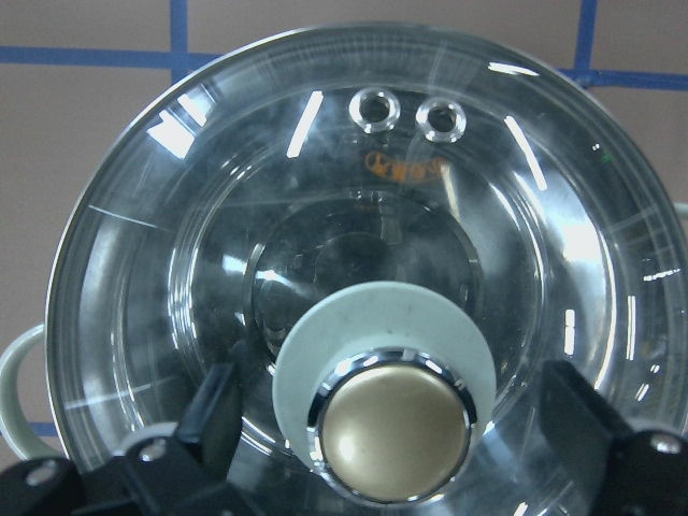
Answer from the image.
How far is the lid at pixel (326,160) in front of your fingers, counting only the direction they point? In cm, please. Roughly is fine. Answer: ~5 cm
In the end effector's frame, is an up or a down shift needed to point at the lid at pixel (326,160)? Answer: up
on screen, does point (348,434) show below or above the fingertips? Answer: below
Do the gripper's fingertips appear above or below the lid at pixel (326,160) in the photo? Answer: below
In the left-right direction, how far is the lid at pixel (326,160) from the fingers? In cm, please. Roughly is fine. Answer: 2 cm left
